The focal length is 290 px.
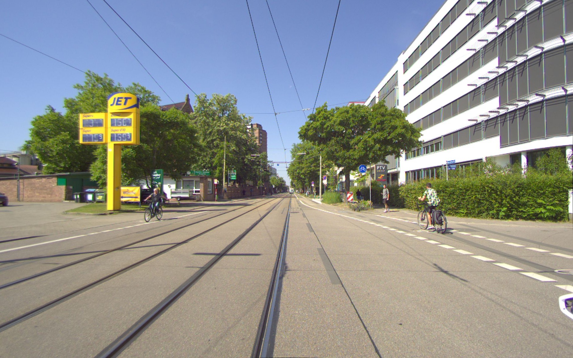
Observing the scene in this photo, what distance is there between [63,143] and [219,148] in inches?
956

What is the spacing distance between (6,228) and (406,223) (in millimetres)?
15127

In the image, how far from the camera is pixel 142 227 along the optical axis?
10.9m

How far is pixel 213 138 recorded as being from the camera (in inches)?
2379

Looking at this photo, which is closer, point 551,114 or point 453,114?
point 551,114

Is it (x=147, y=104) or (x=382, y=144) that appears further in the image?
(x=147, y=104)

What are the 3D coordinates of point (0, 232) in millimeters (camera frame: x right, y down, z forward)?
(-9930, 1698, 10117)

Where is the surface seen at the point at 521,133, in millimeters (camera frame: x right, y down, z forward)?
(16680, -3277, 21054)

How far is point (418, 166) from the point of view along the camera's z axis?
38.4 meters

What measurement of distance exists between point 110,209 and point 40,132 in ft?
93.4

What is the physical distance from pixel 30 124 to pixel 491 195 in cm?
4893

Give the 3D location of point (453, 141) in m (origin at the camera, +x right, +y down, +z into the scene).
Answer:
(16.77, -3.86, 29.94)

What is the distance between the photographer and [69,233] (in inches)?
380

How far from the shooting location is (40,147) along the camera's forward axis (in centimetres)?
3566

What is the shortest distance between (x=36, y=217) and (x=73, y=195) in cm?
1892

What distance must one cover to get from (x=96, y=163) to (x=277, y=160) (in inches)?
1250

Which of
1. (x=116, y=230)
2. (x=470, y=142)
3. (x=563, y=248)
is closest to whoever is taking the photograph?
(x=563, y=248)

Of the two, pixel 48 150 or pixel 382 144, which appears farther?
pixel 48 150

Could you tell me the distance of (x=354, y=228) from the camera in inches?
393

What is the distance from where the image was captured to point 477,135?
25927mm

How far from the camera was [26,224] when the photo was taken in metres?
12.3

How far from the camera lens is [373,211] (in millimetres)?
16664

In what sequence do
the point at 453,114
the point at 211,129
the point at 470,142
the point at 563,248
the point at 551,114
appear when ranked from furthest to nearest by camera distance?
the point at 211,129 → the point at 453,114 → the point at 470,142 → the point at 551,114 → the point at 563,248
